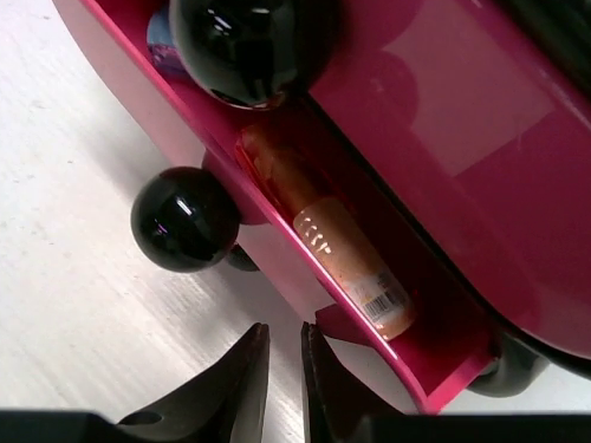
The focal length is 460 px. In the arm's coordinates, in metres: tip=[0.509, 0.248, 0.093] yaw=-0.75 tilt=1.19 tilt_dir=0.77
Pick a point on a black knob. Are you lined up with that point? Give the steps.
Black knob: pixel (183, 215)
Going straight down, the gripper lands at: (270, 364)
Offset right in the image ≈ -0.030 m
Offset up in the image ≈ 0.027 m
Image right, in the arm's axes = (cos(yaw), sin(yaw)) = (cos(-0.75), sin(-0.75)) = (0.732, -0.682)
Image up, in the arm's axes = (-sin(yaw), cos(yaw)) = (0.682, 0.732)
Move = offset right × image right + offset up × image up = -0.030 × (0.732, -0.682) + 0.027 × (0.682, 0.732) = (-0.004, 0.040) m
Target = tip + move = (0.509, 0.248) + (-0.004, 0.040) = (0.505, 0.288) m
Length of the move = √((-0.004)² + 0.040²) = 0.040 m
Lined up (within 0.02 m)? 0.040 ≥ 0.02, so no
